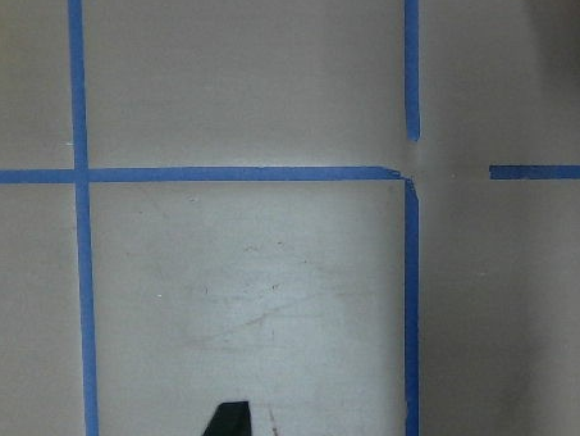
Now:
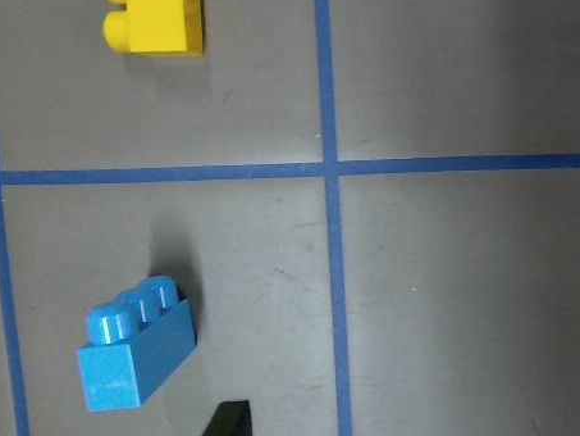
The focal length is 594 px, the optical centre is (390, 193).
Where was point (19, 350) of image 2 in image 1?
out of view
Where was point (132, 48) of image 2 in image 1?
out of view
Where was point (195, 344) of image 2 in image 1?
out of view
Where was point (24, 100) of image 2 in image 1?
out of view
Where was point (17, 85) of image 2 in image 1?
out of view
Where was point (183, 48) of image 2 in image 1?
out of view
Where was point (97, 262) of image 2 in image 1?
out of view
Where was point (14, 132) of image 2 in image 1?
out of view
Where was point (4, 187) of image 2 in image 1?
out of view
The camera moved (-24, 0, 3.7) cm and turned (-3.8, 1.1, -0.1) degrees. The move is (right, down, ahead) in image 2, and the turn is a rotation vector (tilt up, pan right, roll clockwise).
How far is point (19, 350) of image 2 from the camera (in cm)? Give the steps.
In image 1: out of view, so can't triangulate
Depth ≈ 41.4 cm
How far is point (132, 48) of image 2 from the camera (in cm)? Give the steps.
In image 1: out of view, so can't triangulate
Depth ≈ 37.2 cm
